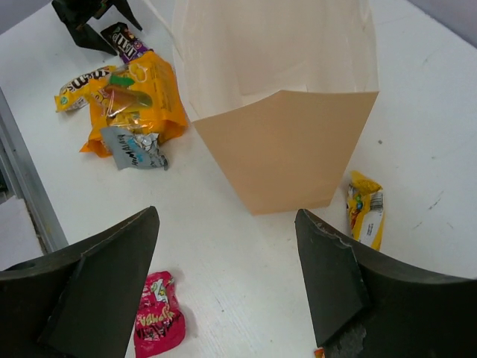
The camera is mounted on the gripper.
fingertip advance needed to reach the yellow packet at pixel (365,205): 138mm
claw tip to the red packet at pixel (159,326) distance: 305mm
left or right from the gripper to the yellow packet at pixel (365,205): right
